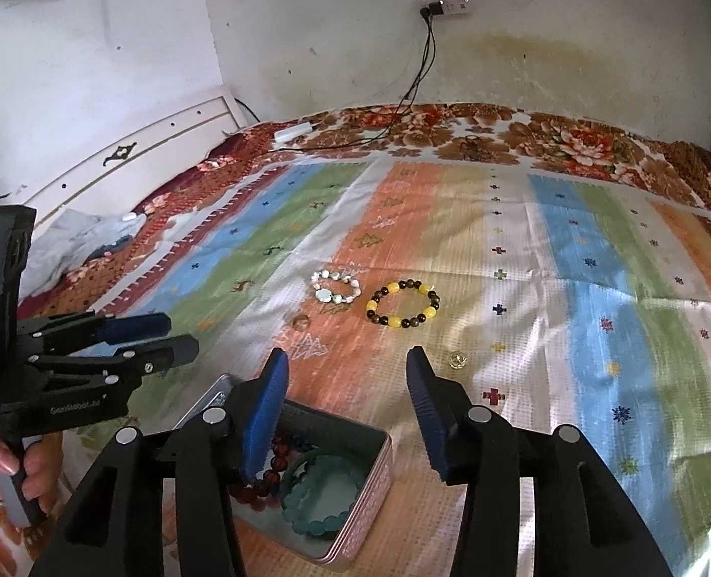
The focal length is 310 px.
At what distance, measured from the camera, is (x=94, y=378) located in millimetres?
98

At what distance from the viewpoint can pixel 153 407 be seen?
26.3cm

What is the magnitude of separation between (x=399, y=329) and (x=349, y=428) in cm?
15.9

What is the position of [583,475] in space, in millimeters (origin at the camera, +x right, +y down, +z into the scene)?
(57, 47, 51)

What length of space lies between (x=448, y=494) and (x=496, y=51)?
111.7 centimetres

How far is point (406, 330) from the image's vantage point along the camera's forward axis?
1.064ft

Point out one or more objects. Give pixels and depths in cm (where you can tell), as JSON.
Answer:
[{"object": "yellow-and-dark bead bracelet", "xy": [402, 304]}, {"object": "teal bracelet", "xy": [321, 495]}, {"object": "small ring", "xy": [299, 321]}, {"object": "open tin box", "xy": [371, 487], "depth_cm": 14.5}, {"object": "headboard", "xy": [126, 165], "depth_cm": 77.8}, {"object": "gold trinket", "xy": [456, 360], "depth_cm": 28.3}]

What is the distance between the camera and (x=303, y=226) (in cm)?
52.8

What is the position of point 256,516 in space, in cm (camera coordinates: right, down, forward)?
(-7.6, 17.9, 18.5)

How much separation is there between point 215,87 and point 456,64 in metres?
1.007

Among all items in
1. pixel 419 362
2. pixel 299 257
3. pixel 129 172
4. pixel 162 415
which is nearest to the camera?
pixel 419 362

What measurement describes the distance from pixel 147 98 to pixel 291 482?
127.2 cm

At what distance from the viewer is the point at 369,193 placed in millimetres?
594

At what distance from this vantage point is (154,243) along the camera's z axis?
59.2 cm

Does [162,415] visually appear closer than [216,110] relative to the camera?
Yes

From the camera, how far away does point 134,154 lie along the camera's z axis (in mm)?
798

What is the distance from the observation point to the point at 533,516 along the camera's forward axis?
0.147 m

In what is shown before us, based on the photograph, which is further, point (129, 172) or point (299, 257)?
point (129, 172)
